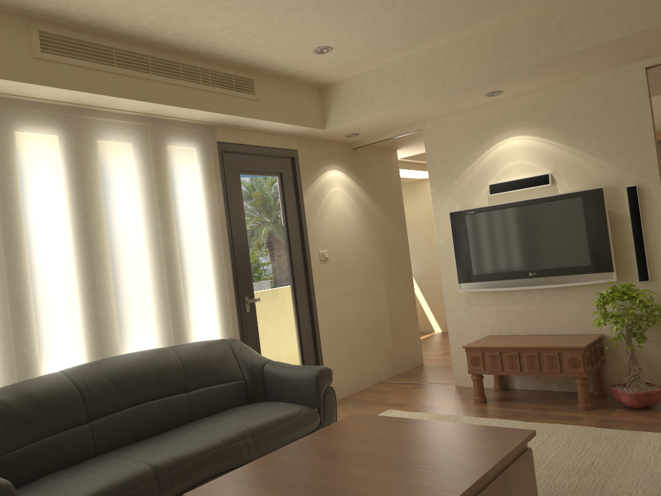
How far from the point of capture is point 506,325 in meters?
5.24

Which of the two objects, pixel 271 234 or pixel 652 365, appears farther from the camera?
pixel 271 234

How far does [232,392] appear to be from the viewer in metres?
4.02

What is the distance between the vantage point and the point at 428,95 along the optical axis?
472cm

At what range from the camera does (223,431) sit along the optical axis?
3.32 metres

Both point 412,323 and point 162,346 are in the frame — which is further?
point 412,323

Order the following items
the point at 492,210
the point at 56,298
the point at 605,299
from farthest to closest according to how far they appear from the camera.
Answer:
the point at 492,210
the point at 605,299
the point at 56,298

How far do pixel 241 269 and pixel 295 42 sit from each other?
1883 mm

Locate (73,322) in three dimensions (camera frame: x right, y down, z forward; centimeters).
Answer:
(-165, 48, 367)

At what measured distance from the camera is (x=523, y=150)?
16.5 ft

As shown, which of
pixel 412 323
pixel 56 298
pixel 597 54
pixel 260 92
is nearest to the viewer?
pixel 56 298

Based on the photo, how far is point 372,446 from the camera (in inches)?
105

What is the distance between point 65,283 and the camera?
3.66 meters

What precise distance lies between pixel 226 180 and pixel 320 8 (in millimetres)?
1696

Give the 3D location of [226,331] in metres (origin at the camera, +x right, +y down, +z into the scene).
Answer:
(-0.84, 0.67, 4.62)

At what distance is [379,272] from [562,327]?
82.9 inches

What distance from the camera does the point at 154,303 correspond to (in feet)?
13.6

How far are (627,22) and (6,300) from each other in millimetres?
4276

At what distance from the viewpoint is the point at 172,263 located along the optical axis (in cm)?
429

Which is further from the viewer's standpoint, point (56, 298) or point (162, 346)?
point (162, 346)

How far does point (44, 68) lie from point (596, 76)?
13.3 ft

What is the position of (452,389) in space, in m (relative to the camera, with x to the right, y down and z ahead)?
(1.17, 1.35, 5.50)

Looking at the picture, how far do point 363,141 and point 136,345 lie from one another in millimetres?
3272
